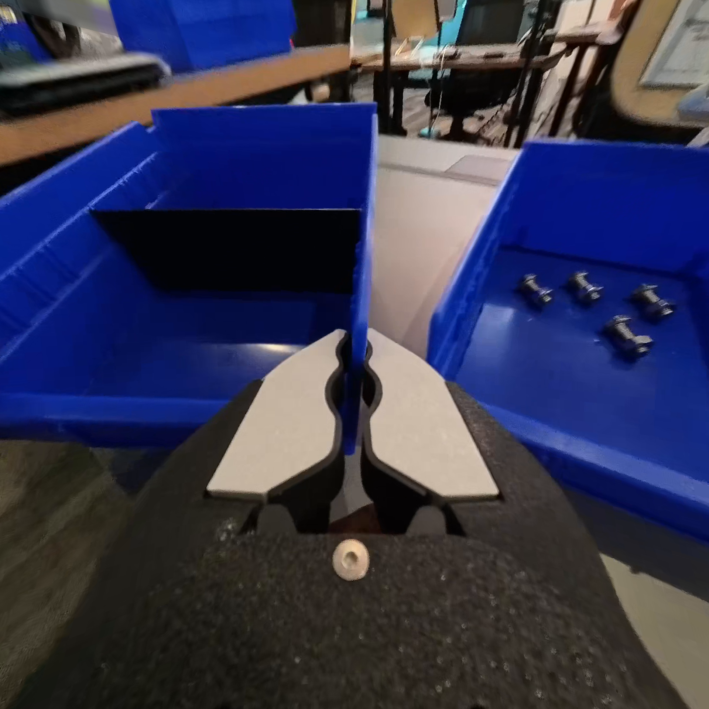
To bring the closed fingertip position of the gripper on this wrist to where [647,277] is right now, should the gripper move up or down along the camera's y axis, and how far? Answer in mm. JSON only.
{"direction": "up", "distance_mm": 67}

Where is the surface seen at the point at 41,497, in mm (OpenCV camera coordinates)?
(-991, 453, 943)

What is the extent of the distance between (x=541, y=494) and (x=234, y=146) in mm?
363

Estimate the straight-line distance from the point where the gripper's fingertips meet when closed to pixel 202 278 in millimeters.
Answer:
178

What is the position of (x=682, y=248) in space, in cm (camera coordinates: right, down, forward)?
(30.9, -10.0, 28.1)

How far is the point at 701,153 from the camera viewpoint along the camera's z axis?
0.239m

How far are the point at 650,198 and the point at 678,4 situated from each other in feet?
0.490

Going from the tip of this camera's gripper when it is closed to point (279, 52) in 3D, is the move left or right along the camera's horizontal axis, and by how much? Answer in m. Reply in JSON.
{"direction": "left", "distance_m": 0.162}

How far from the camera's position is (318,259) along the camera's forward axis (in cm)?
23.2

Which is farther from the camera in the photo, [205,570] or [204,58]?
[204,58]

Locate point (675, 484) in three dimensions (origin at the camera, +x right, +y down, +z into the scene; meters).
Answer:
(0.142, 0.057, 0.131)

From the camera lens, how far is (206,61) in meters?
0.540

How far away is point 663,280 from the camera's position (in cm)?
29.3

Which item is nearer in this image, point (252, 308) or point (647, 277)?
point (252, 308)

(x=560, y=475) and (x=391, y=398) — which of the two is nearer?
(x=391, y=398)

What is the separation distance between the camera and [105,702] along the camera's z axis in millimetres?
36

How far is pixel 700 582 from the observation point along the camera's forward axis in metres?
0.148

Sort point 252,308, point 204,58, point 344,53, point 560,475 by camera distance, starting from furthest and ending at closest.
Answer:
point 344,53 → point 204,58 → point 252,308 → point 560,475

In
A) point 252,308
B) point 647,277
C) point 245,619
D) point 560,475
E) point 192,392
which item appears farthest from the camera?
point 647,277

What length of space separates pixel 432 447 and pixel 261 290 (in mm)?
226

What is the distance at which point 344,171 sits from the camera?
0.992 feet

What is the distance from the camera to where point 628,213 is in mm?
283

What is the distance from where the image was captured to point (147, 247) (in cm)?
23.0

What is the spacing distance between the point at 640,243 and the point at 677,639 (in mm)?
316

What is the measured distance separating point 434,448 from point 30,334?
0.237m

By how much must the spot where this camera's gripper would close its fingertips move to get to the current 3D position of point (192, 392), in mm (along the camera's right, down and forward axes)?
(-111, 36, 61)

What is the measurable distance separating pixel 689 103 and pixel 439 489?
399 mm
